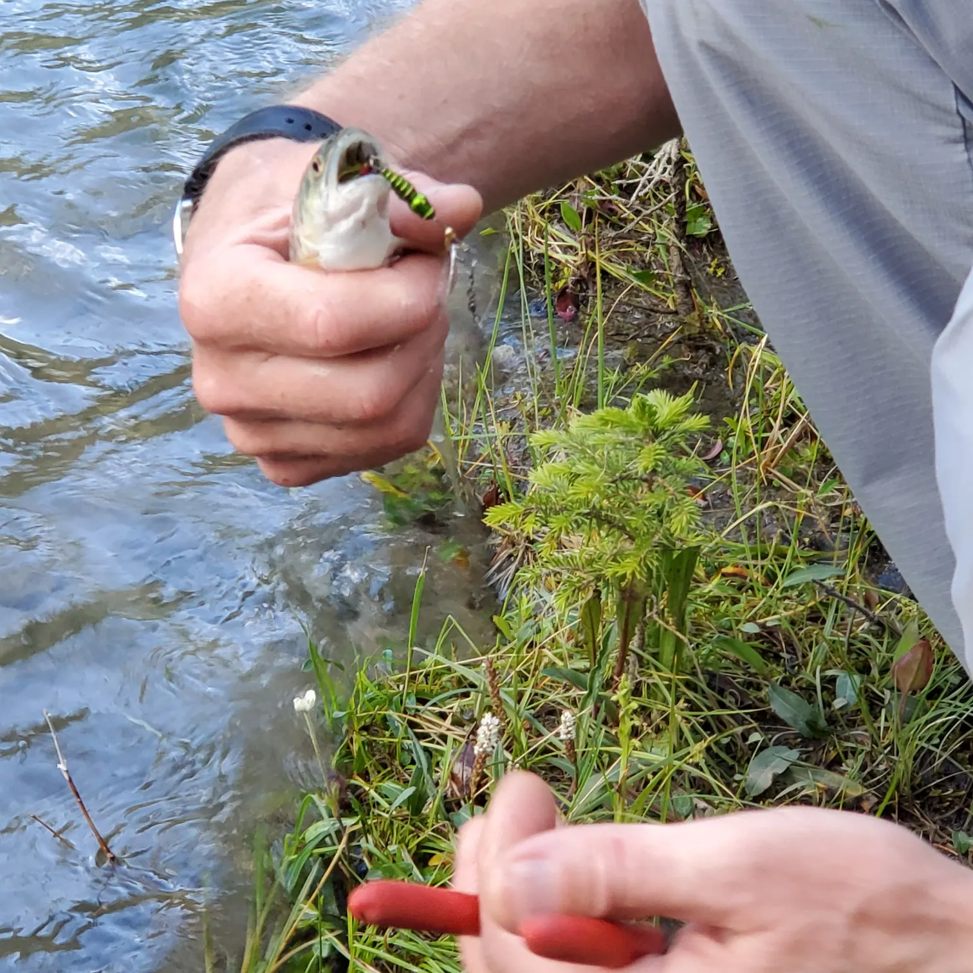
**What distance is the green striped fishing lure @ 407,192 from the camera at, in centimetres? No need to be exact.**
~61 centimetres

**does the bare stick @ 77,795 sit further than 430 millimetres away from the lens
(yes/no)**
Yes

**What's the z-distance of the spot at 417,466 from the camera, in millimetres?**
~1020 millimetres

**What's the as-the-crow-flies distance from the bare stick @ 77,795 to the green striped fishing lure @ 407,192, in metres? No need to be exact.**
~0.35 metres

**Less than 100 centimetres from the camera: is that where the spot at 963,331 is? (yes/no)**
Yes

